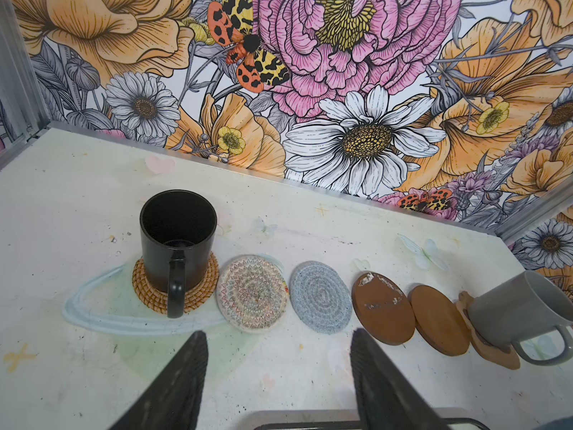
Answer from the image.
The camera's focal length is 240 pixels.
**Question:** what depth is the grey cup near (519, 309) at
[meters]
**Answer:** That's 0.391 meters.

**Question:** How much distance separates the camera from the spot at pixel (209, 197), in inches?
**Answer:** About 17.3 inches.

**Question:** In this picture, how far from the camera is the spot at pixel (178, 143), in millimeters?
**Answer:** Its depth is about 506 millimeters.

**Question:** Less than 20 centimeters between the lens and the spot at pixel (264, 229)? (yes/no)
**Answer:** no

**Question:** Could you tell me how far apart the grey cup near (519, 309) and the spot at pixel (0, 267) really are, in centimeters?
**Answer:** Looks like 70.2 centimeters.

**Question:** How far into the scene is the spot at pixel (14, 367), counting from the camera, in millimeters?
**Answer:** I'd say 225 millimeters.

